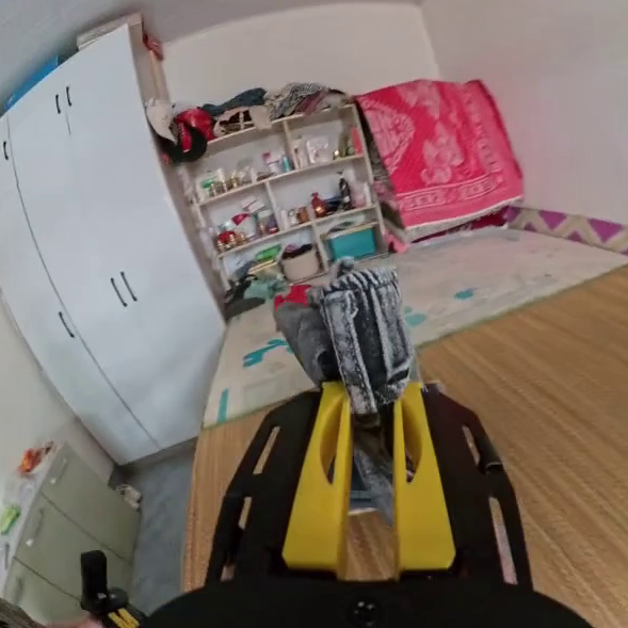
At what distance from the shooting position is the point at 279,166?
2.050 m

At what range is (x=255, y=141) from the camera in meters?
2.033

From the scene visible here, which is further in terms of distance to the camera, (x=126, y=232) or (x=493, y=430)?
(x=126, y=232)

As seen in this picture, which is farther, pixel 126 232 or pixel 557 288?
pixel 126 232

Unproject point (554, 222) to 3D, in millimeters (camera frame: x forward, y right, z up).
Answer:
(1509, 1439, 663)

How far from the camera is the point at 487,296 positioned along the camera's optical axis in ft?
3.560

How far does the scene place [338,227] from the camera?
2203 millimetres

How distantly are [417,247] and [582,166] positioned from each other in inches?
45.01

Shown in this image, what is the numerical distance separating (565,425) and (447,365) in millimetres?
373

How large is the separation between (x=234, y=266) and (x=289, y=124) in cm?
102.8

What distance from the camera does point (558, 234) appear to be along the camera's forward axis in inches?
59.32

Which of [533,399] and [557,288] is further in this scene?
[557,288]

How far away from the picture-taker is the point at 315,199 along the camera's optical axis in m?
2.061

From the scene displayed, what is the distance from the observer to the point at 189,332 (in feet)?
5.648

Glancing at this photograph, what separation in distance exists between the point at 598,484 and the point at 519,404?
0.266 m

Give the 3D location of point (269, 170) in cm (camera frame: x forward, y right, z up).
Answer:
(207.7, -33.6, 100.4)

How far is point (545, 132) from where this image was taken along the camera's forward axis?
1.345 metres
